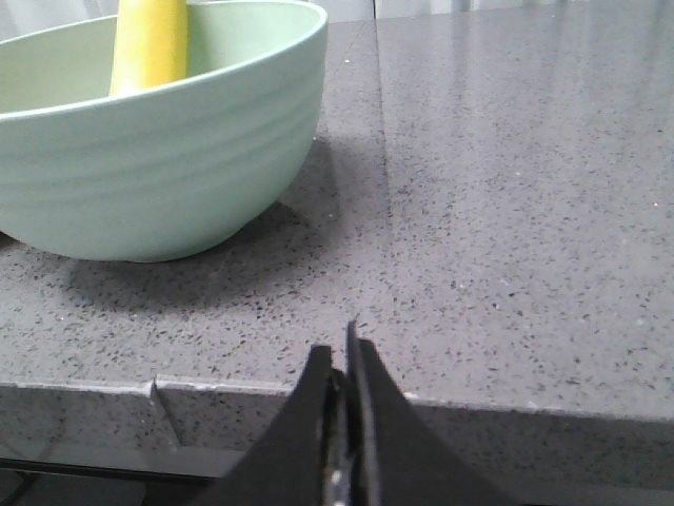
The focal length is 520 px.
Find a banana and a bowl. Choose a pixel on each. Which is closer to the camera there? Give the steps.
Banana: at (151, 37), depth ≈ 28.6 cm
Bowl: at (149, 176), depth ≈ 19.3 cm
Compare the depths: 19.3 < 28.6
Closer: bowl
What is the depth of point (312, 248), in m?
0.258
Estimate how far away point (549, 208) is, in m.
0.264
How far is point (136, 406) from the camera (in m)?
0.197
